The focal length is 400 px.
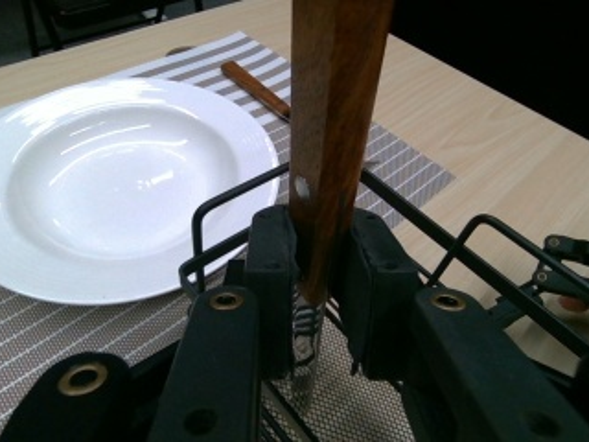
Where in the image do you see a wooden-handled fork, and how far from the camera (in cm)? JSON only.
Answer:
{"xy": [254, 87], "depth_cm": 38.1}

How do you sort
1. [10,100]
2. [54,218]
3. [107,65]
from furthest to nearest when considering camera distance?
1. [107,65]
2. [10,100]
3. [54,218]

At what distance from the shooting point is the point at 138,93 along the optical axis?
1.049ft

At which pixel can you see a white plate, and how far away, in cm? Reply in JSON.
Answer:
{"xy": [103, 185], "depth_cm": 28.6}

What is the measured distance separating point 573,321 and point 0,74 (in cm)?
51.9

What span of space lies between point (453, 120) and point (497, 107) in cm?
6.4

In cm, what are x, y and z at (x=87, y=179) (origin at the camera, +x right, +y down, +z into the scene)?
(-15.2, -3.0, 28.7)

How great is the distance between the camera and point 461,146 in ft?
1.241

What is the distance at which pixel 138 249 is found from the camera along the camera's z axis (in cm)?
25.6

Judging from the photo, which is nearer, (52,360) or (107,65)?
(52,360)

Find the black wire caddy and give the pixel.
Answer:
(451, 242)

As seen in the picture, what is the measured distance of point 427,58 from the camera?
48.2 centimetres

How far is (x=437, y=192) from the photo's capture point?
335 mm

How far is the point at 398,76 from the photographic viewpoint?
1.462 ft

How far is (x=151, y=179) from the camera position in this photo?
0.969ft

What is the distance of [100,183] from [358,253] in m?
0.257

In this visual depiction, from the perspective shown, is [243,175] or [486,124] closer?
[243,175]

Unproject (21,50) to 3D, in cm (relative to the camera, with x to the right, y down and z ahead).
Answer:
(-105.7, -65.8, 149.9)

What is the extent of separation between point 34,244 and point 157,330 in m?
0.091

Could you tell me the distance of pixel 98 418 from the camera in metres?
0.050
